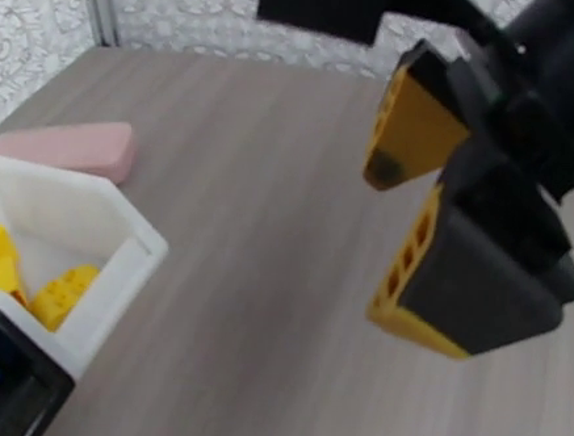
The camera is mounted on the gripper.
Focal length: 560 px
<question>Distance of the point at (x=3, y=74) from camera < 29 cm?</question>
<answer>no</answer>
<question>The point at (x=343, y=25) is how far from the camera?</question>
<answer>16.6 cm</answer>
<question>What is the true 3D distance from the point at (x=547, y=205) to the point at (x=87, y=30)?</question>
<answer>75.7 cm</answer>
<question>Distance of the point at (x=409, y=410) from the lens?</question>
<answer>31.4 cm</answer>
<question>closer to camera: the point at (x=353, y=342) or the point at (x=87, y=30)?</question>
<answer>the point at (x=353, y=342)</answer>
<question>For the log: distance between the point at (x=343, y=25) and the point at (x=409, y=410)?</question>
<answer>23.7 cm</answer>
